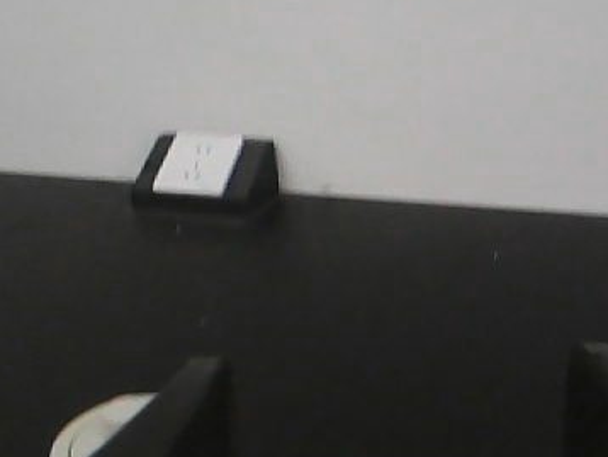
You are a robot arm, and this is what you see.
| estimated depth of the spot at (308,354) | 0.689 m |
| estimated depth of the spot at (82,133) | 1.097 m |
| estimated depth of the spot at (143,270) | 0.851 m |
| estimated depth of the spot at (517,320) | 0.709 m |
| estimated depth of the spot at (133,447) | 0.097 m |
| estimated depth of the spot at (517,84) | 0.866 m |
